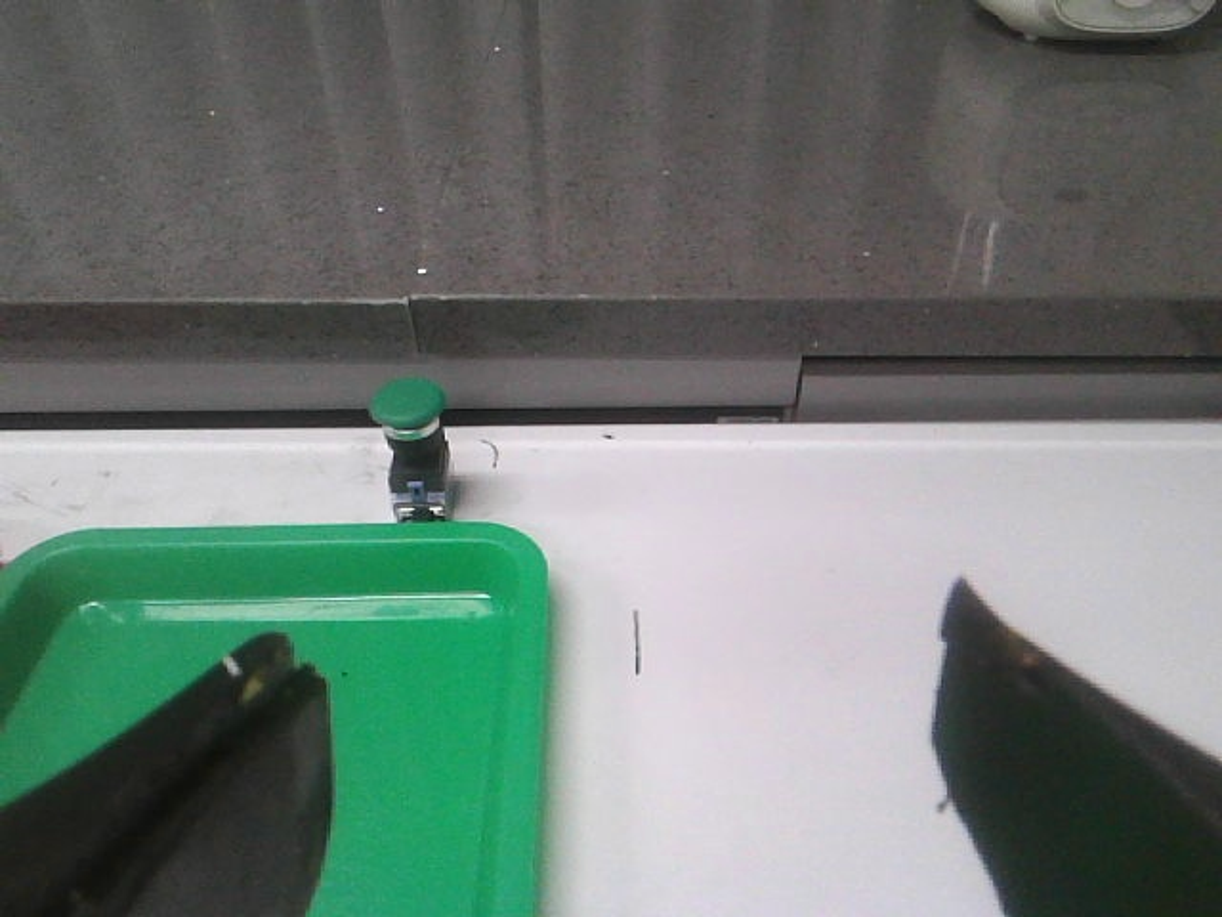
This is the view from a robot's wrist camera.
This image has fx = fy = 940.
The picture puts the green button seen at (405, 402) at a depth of 48cm.
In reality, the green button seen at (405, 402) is 4cm wide.
